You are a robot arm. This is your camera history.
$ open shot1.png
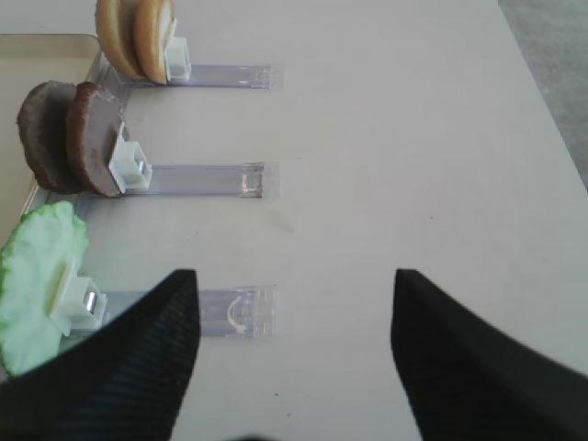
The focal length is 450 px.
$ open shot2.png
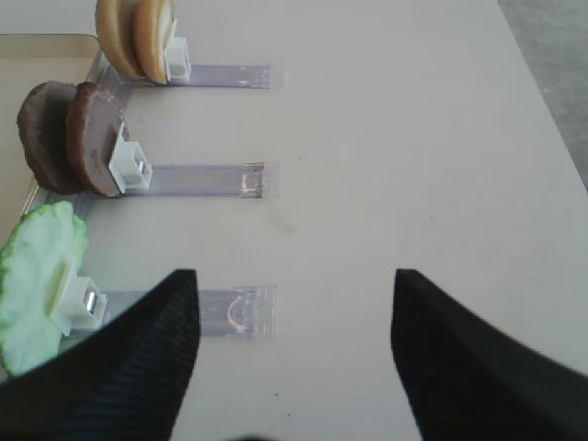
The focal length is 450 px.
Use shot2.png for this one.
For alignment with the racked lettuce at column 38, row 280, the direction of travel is left.
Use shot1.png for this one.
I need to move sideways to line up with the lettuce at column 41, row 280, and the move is 15.5cm left.
